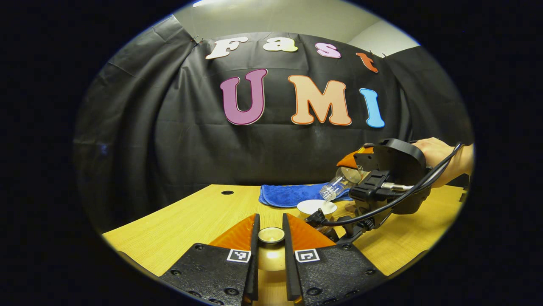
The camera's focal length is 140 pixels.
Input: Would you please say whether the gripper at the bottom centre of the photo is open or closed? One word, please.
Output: Open
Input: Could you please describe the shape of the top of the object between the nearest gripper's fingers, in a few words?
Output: Round, like a disc
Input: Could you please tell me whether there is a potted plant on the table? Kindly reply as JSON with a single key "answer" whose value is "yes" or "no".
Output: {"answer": "no"}
Input: Find the depth of the wooden table at pixel (x=191, y=216). Give it in centimeters.
Output: 26.5
Input: How much is the distance from the point at (x=265, y=114) to the wooden table at pixel (x=191, y=216) (centimeters)?
Output: 56.5
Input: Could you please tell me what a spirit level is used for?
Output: A spirit level is used to check whether a surface is perfectly horizontal or vertical.
